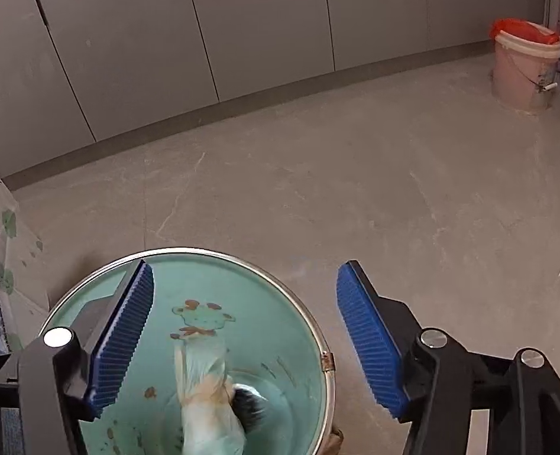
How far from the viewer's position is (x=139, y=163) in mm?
1078

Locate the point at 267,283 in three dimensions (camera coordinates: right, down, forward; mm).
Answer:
(-8, 40, 253)

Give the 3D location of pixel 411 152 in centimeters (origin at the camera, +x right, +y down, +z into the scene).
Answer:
(36.4, -19.6, 93.9)

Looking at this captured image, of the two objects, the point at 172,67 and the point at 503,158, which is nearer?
the point at 503,158

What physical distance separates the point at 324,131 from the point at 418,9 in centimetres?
59.7

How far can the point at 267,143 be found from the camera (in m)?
1.048

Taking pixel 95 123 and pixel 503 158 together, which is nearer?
pixel 503 158

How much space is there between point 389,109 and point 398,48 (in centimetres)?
27.6

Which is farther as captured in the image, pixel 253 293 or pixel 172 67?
pixel 172 67

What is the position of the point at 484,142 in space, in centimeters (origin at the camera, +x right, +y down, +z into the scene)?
(60.0, -22.2, 92.0)

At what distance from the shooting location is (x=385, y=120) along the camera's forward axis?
1052mm

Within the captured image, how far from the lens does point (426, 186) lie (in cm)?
84.9

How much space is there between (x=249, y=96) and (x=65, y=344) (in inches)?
45.18

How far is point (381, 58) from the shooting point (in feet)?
3.797

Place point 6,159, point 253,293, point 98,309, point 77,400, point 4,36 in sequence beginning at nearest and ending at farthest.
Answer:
point 77,400 → point 98,309 → point 253,293 → point 4,36 → point 6,159

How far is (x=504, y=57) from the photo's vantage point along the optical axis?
0.913 metres

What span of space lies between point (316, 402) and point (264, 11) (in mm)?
1031

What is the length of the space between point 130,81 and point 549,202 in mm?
1215

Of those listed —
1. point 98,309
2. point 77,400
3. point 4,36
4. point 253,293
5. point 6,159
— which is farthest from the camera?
point 6,159

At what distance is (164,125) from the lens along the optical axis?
1105mm

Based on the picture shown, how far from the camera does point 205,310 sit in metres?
0.331

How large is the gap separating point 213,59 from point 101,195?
534mm

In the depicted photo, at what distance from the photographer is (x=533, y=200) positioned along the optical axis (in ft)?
2.480
